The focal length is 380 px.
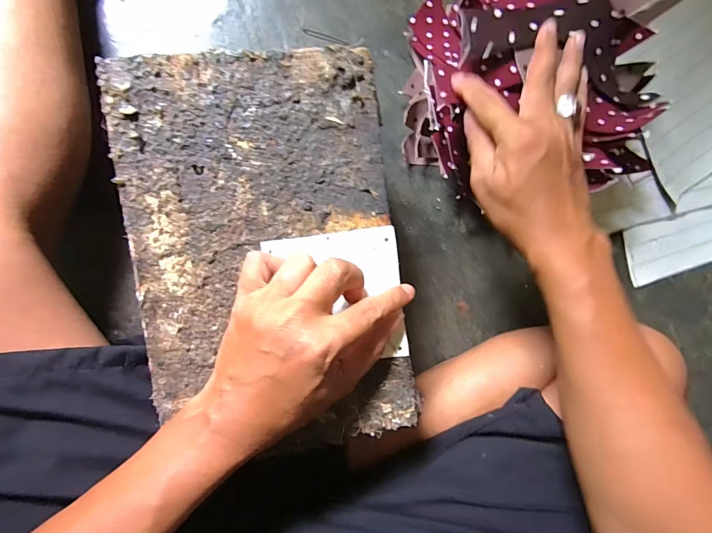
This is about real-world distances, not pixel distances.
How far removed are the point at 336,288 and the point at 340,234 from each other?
2.37 inches

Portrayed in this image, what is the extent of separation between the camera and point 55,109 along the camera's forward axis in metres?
0.35

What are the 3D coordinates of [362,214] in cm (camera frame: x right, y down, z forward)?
(0.5, -4.0, 29.5)

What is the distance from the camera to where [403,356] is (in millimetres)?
300

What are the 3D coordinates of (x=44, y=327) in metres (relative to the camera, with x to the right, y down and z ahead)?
(-0.244, 0.048, 0.300)

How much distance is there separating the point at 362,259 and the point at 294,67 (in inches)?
5.99

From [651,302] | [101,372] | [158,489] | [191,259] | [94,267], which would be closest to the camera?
[158,489]

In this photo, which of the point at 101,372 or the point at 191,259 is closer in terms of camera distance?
the point at 191,259

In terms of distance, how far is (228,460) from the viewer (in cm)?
24.2

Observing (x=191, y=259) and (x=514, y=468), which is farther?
(x=514, y=468)

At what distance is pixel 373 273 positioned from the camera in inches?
11.56

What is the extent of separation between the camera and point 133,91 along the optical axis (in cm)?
27.2

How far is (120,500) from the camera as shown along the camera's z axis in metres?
0.23

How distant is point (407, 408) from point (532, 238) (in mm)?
163

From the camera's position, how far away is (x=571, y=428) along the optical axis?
0.949 feet

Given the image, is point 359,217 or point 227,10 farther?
point 227,10

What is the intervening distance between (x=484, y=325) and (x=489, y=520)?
21.7 centimetres

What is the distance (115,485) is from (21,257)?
19.7 cm

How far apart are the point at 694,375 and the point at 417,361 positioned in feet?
1.30

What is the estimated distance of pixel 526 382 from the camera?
0.38 m

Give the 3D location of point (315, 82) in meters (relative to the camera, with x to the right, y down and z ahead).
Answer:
(-0.030, -0.138, 0.287)

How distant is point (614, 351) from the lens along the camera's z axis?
265 millimetres

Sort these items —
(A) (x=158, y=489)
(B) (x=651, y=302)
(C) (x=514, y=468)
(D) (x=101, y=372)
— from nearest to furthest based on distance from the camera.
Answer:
(A) (x=158, y=489) < (D) (x=101, y=372) < (C) (x=514, y=468) < (B) (x=651, y=302)
